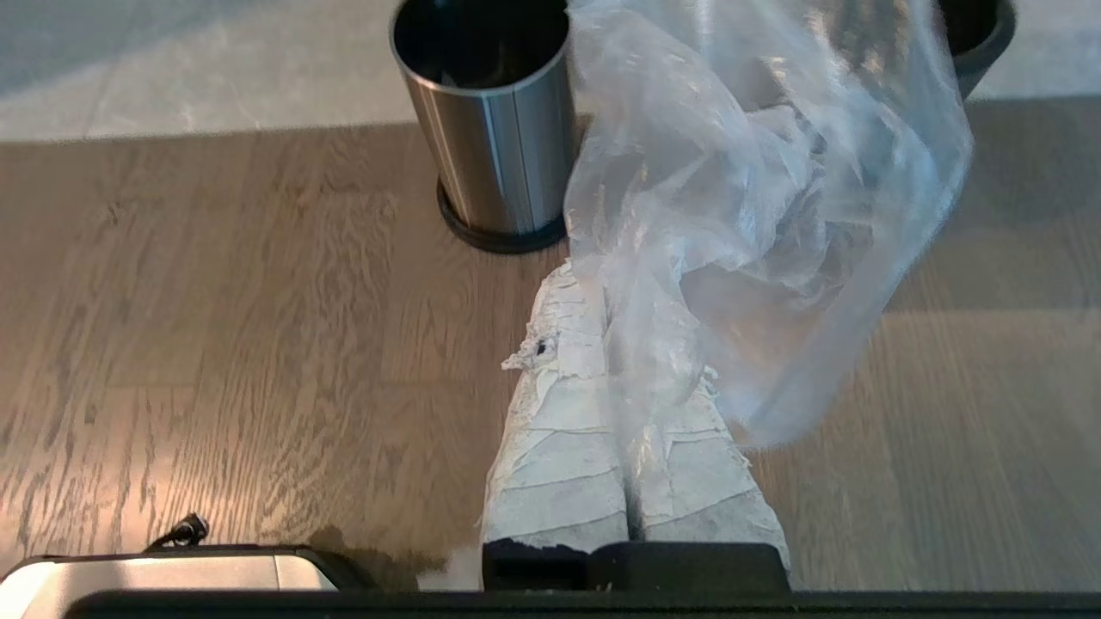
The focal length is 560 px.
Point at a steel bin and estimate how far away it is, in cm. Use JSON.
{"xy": [490, 113], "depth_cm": 56.5}
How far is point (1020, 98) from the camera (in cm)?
87.8
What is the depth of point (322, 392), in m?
0.74
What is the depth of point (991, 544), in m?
0.63
